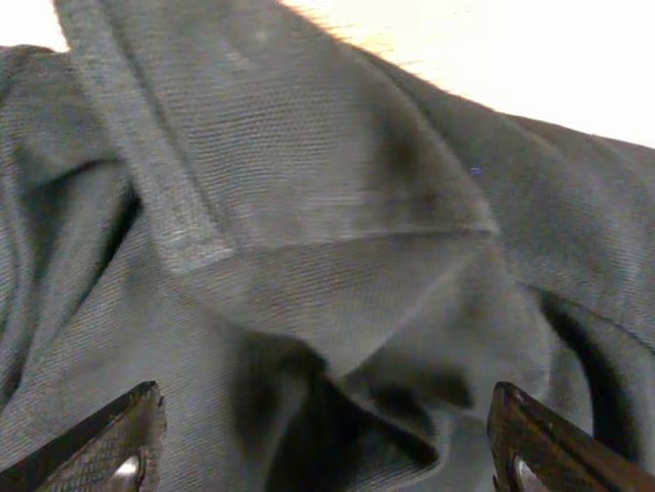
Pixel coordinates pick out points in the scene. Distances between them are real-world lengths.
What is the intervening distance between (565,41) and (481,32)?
2.6cm

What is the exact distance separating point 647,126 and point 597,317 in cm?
6.4

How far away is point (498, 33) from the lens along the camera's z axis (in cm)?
12.0

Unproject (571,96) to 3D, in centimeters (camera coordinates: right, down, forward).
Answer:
(7.1, -4.4, 12.8)

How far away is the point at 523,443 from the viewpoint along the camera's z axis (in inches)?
3.12

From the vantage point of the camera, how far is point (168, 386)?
0.123m

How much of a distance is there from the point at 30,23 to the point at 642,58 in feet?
0.542

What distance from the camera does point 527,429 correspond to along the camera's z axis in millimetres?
78

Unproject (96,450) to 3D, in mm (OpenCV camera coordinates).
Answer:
(-36, 32, 69)

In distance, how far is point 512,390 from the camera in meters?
0.087

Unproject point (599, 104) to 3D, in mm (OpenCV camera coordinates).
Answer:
(81, -42, 130)

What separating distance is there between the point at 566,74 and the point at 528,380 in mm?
95

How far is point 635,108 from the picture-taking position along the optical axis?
13.2cm

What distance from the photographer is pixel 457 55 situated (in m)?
0.120

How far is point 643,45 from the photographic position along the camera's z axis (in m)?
0.127

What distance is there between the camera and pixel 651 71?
0.426 ft
